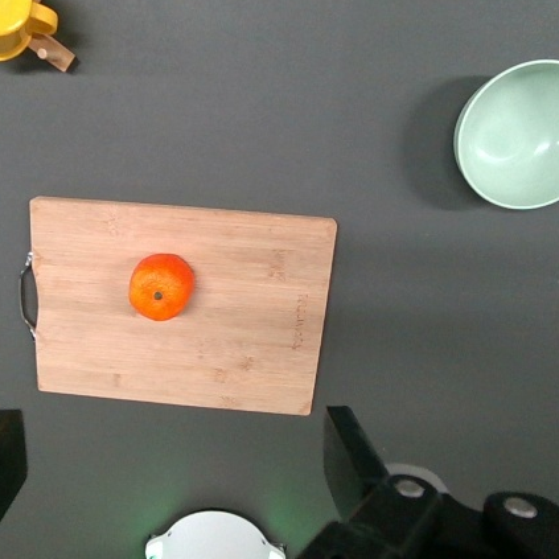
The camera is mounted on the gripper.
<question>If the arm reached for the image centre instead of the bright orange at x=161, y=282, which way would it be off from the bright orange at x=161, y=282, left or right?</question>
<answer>Right</answer>
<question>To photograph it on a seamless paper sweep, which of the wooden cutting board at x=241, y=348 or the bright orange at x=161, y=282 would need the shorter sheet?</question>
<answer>The bright orange</answer>
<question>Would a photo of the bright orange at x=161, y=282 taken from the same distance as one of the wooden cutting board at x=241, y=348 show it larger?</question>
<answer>No</answer>
